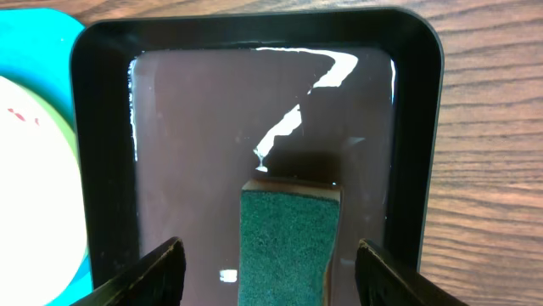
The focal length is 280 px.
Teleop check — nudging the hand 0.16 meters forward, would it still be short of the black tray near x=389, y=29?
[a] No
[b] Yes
a
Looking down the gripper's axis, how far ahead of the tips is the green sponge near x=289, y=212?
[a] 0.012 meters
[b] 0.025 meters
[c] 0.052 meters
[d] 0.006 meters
c
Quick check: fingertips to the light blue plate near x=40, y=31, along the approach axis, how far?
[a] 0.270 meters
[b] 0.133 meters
b
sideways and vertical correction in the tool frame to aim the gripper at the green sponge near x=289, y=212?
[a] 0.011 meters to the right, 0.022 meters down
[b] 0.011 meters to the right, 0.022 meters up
a
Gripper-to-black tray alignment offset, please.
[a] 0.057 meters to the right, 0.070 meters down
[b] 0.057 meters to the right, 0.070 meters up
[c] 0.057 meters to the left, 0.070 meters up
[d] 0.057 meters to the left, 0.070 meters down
b
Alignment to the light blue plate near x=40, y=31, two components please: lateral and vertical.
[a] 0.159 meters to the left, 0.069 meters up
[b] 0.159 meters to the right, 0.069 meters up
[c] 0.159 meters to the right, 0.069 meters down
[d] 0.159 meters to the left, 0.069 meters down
a
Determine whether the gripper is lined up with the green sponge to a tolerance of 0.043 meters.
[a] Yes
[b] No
a
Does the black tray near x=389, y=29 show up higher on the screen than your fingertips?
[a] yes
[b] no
a
